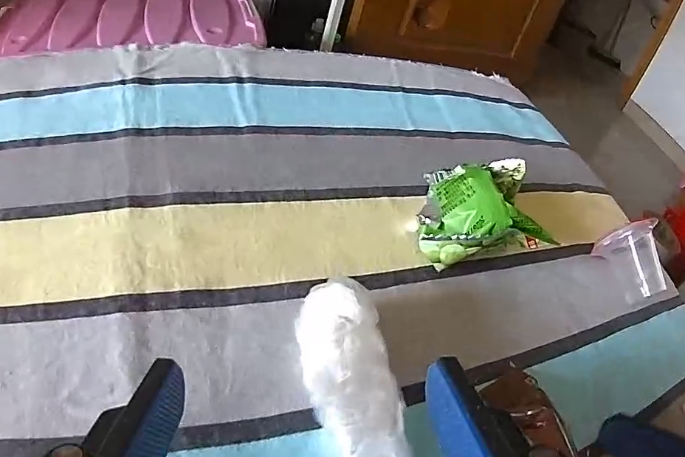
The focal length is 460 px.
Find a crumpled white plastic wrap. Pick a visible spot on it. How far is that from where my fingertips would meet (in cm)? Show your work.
Where the fingertips would meet: at (302, 366), depth ≈ 13.1 cm
Crumpled white plastic wrap: at (358, 382), depth ≈ 12.9 cm
Forward = object depth - fingertip depth = 12.9 - 13.1 = -0.2 cm
Right of the fingertips ≈ 1.6 cm
Down from the fingertips ≈ 0.5 cm
Straight-line distance = sqrt(forward^2 + right^2 + down^2) = sqrt((-0.2)^2 + 1.6^2 + 0.5^2) = 1.7 cm
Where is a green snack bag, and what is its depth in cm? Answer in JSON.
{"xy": [472, 212], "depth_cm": 18.8}
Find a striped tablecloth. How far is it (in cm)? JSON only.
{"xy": [15, 257], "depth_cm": 15.6}
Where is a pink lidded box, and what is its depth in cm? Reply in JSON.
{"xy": [118, 17], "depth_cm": 70.0}
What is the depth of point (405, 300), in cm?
18.4
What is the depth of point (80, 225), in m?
0.173
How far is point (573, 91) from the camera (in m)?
1.901
